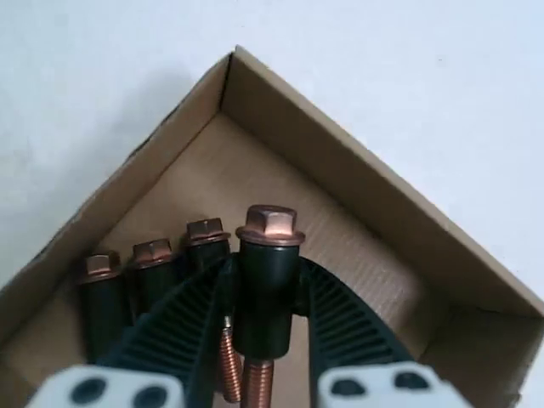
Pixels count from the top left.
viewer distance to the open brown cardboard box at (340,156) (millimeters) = 144
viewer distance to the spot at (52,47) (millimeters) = 163
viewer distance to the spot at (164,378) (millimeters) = 77
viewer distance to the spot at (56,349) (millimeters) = 153
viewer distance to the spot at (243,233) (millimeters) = 125
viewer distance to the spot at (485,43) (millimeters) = 208
